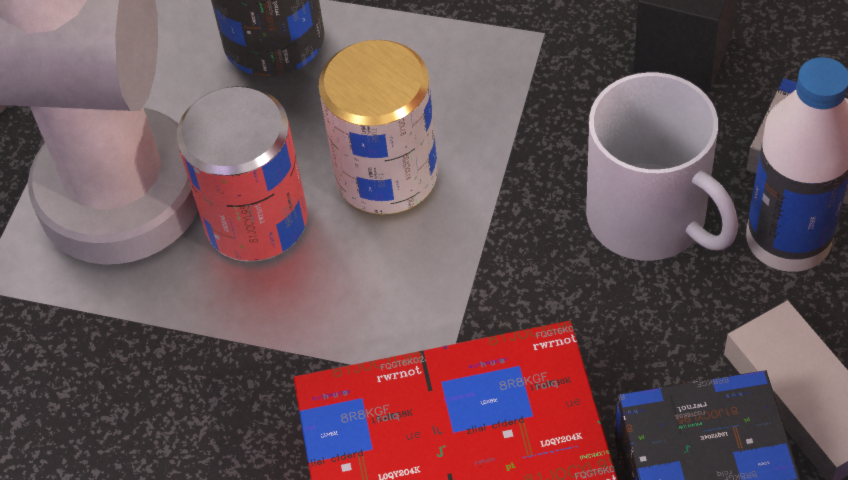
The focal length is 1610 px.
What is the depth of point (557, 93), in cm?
119.5
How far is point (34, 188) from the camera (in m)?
1.13
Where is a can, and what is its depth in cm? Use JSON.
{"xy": [243, 172], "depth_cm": 103.8}
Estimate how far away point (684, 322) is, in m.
1.08
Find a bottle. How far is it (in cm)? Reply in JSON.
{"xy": [802, 171], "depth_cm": 100.2}
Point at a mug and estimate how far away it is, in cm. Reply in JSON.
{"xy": [654, 139], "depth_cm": 112.4}
